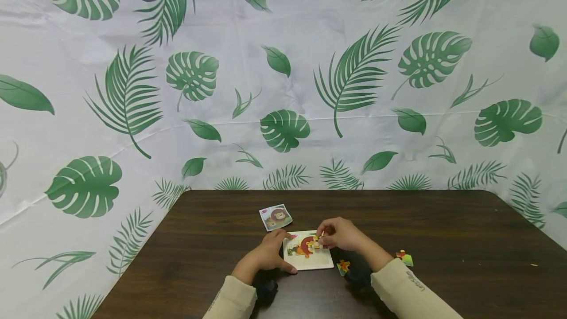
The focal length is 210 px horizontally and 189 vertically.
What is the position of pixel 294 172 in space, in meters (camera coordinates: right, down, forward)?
(0.045, 0.045, 0.703)

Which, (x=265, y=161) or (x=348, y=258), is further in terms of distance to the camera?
(x=265, y=161)

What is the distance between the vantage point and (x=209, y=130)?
62.8cm

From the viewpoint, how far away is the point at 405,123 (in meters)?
0.600

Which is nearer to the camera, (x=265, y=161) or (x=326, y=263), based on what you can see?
(x=326, y=263)

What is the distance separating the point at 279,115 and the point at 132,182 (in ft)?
1.418

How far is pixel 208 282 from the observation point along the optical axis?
459mm

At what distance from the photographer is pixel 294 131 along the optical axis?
0.628 meters

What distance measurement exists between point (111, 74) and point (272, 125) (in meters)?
0.395

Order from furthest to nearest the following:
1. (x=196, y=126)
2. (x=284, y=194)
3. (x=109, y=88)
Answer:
(x=284, y=194), (x=196, y=126), (x=109, y=88)

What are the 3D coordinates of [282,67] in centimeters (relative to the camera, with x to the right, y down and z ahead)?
(0.4, -26.3, 53.9)

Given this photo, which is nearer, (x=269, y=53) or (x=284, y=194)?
(x=269, y=53)

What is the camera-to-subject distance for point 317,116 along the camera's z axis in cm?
60.2

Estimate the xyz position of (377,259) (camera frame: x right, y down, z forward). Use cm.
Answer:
(17.2, 19.7, 37.8)

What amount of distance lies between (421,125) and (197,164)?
697 mm

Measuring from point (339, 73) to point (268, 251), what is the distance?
1.624 feet

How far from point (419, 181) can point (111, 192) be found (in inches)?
33.86

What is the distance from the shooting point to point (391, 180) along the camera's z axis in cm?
68.6

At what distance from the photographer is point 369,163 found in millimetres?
668

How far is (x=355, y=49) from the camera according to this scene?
510 millimetres

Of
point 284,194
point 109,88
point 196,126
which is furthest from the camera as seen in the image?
point 284,194

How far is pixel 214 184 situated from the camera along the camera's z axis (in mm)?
742

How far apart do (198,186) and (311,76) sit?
546 mm
